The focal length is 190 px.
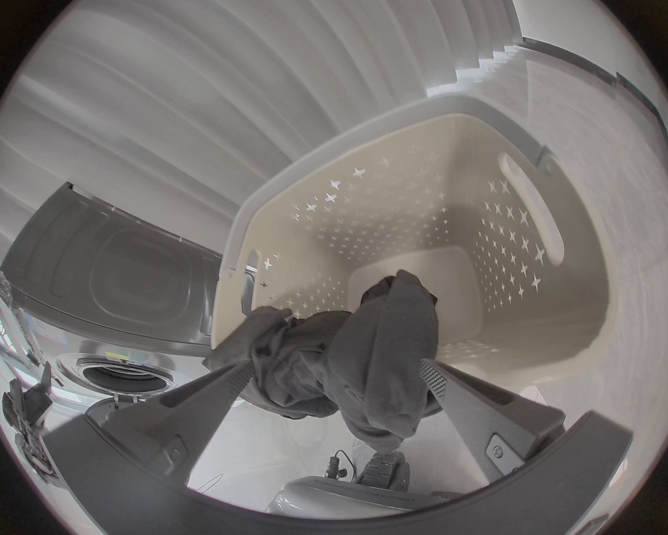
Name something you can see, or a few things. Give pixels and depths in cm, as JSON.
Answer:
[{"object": "garment", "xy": [373, 343], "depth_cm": 12.8}]

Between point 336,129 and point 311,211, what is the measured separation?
417 millimetres

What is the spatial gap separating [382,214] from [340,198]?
87 millimetres

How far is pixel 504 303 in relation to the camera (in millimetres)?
216

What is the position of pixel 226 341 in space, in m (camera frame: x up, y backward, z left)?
(-0.085, -0.187, 0.125)

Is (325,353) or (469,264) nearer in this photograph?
(325,353)

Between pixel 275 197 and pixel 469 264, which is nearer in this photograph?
pixel 275 197

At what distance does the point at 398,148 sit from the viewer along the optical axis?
0.20 metres

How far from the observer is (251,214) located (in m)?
0.29

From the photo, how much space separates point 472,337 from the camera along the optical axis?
317mm

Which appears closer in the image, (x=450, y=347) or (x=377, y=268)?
(x=450, y=347)

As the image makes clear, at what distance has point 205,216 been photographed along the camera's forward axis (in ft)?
1.87

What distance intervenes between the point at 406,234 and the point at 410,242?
1.53 inches

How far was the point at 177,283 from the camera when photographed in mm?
409

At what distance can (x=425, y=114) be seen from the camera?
15.3cm

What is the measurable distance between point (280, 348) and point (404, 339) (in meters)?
0.11

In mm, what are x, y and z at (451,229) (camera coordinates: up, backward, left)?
(77, -337, -240)

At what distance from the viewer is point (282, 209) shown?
0.30 m
